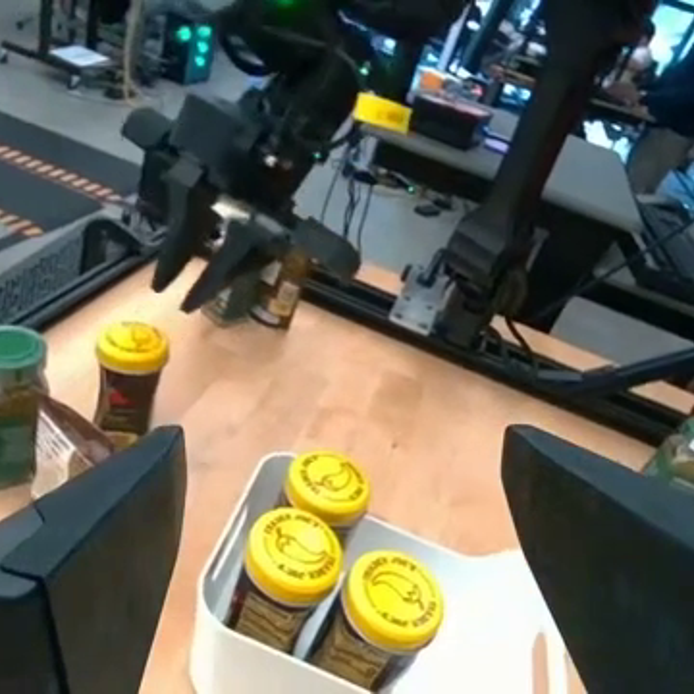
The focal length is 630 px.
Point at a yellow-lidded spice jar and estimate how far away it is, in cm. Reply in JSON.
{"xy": [292, 552], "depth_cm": 30.1}
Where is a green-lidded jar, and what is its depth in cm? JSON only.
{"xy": [4, 382], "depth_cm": 37.3}
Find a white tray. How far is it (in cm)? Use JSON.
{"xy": [480, 658], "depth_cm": 40.9}
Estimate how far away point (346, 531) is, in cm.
34.7
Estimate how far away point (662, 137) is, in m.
3.342
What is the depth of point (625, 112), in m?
3.365
